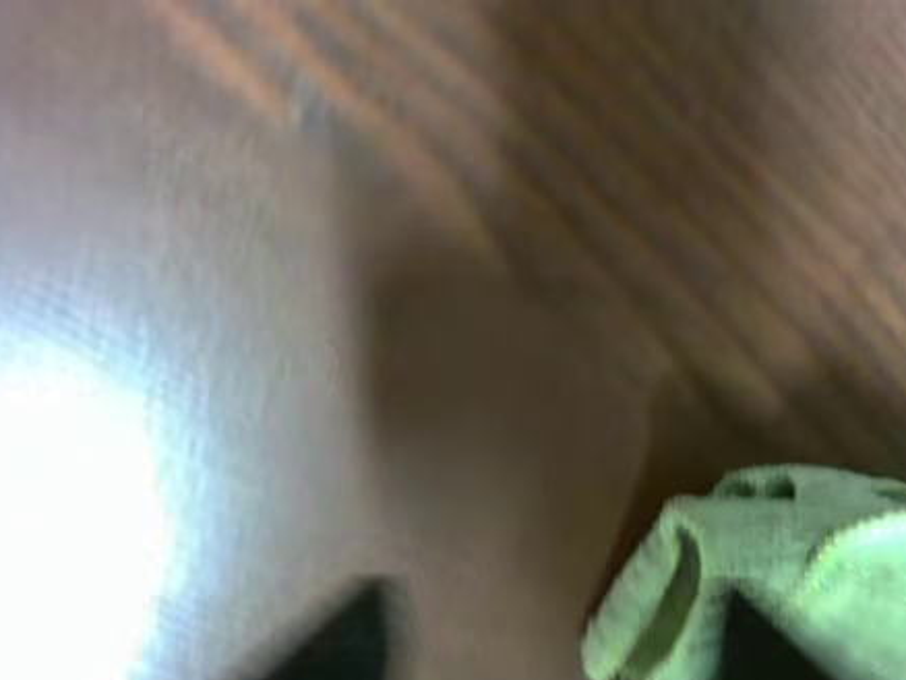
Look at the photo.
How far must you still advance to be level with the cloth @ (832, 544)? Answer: about 2.0 in
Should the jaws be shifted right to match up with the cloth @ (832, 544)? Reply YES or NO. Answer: YES
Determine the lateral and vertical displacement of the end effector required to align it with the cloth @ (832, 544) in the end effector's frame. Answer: 2.6 in to the right, then 1.2 in down
